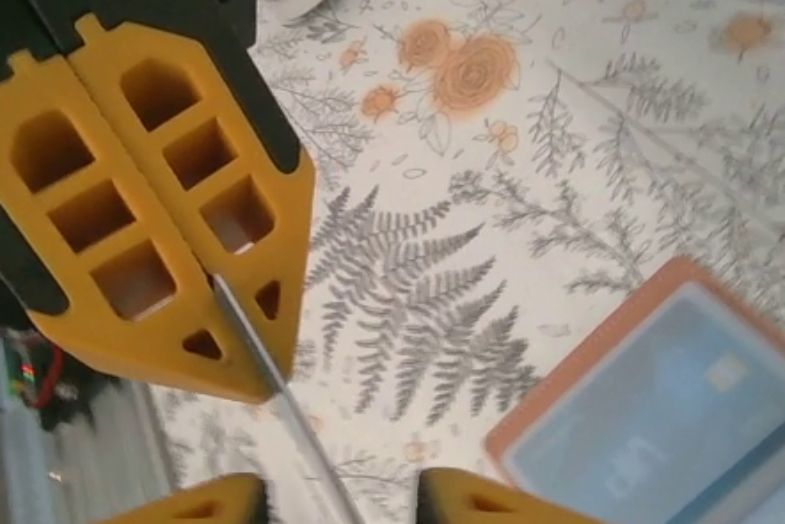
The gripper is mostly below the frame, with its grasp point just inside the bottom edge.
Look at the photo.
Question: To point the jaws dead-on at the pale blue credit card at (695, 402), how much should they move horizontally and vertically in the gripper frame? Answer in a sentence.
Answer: To center the pale blue credit card at (695, 402) on the tool axis, the gripper moves 117 millimeters to the right and 75 millimeters down.

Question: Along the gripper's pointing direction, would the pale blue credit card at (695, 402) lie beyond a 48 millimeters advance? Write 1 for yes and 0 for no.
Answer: 1

